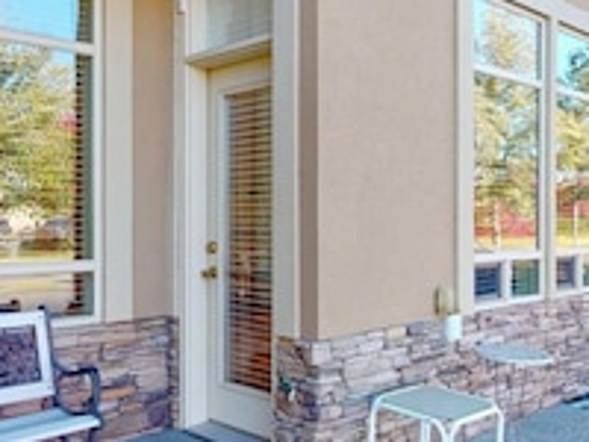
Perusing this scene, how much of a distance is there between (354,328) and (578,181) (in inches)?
122

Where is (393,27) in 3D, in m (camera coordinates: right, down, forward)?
(0.64, -1.20, 4.38)

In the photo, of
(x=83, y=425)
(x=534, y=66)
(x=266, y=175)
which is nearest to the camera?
(x=83, y=425)

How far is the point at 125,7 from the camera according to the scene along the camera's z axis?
4848 mm

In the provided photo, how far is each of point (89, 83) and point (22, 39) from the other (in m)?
0.47

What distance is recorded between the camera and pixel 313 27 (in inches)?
156

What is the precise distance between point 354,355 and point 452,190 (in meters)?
1.39

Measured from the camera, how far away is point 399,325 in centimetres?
445

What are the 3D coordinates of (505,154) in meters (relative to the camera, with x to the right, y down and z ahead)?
(1.66, -0.52, 5.38)

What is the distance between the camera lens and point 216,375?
501cm

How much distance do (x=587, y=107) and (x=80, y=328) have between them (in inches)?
182

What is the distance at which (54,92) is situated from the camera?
4626 mm

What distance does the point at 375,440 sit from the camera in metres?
4.20

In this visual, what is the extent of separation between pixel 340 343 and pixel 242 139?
155cm

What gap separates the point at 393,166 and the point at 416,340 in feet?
3.74

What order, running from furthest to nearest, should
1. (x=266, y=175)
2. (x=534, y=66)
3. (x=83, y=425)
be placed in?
(x=534, y=66) > (x=266, y=175) > (x=83, y=425)

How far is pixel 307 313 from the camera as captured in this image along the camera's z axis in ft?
13.3

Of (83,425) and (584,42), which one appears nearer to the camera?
(83,425)

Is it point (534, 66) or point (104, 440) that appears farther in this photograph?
point (534, 66)

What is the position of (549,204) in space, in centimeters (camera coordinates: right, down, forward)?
(214, -13, 572)

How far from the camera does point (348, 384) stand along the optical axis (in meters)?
4.13

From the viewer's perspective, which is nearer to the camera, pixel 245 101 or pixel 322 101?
pixel 322 101

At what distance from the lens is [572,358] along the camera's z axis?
5.99 meters
